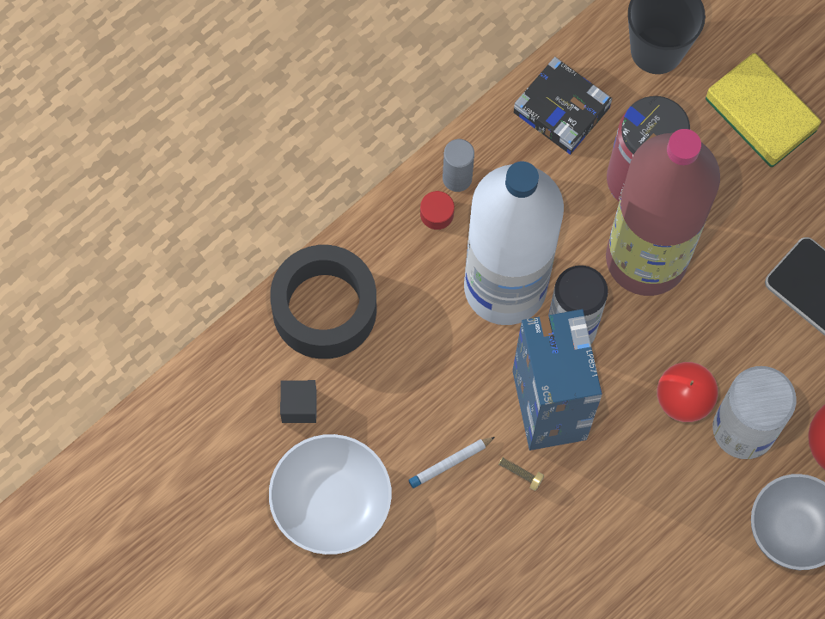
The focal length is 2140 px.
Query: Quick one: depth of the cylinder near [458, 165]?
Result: 223 cm
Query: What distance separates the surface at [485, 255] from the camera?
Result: 208 cm
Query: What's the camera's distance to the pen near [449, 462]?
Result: 219 cm
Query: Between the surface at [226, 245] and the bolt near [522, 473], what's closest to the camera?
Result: the bolt near [522, 473]
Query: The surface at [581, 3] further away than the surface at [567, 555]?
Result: yes
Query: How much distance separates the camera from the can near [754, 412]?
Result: 210 cm
